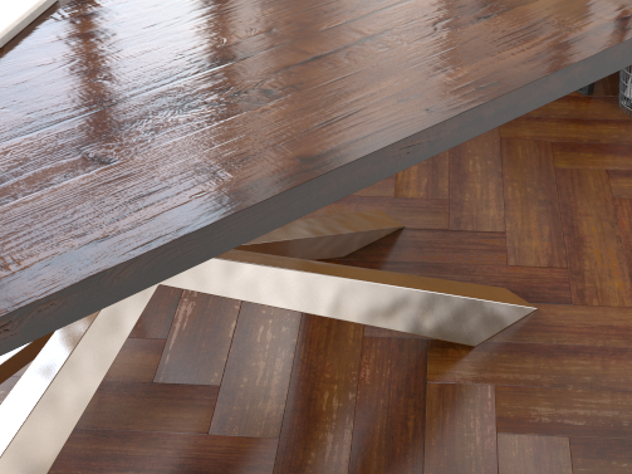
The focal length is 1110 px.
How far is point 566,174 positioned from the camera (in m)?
2.81

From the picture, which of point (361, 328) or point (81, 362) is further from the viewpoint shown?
point (361, 328)

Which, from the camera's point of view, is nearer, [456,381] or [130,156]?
[130,156]

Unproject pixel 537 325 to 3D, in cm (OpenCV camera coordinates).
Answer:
(46, 18, 231)

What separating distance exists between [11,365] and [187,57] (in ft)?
2.05

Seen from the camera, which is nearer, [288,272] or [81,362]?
[81,362]

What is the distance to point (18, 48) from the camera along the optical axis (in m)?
1.70

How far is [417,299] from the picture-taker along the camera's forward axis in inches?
86.4

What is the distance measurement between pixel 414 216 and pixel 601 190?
48 centimetres

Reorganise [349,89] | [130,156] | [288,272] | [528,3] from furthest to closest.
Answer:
1. [288,272]
2. [528,3]
3. [349,89]
4. [130,156]

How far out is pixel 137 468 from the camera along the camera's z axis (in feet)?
6.59

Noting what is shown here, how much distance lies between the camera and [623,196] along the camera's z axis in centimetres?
271

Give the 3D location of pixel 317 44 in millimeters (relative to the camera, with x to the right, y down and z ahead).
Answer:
(3, -289, 1694)

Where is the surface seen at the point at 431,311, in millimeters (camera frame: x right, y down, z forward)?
(231, 148, 2208)

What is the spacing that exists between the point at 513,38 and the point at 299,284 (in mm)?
626

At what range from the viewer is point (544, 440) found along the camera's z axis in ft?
6.66

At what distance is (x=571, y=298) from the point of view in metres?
2.38

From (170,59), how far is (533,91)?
1.74 feet

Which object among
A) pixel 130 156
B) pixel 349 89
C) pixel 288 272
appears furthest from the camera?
pixel 288 272

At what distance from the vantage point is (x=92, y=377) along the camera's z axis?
1841 millimetres

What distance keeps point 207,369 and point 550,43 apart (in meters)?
0.96

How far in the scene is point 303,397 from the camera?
2149mm

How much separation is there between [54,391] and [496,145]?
4.99ft
